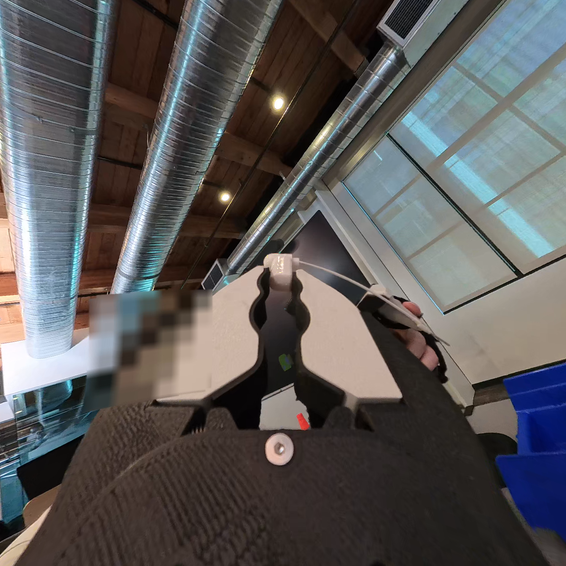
foreground pick, the security tag @ x=280, y=272 vs the spot at pixel x=106, y=268 = security tag @ x=280, y=272
the spot at pixel x=238, y=133 distance from viewpoint (m) = 2.67
the spot at pixel x=297, y=196 depth from viewpoint (m) = 2.85
the spot at pixel x=136, y=58 observed depth (m) = 1.78
estimated depth of the spot at pixel x=154, y=262 (m) = 2.71
direct distance the security tag @ x=280, y=272–the spot at pixel x=106, y=268 (m) = 4.16
camera-to-spot at pixel x=21, y=292 distance (m) = 2.38
the spot at pixel x=516, y=230 depth estimate (m) = 2.12
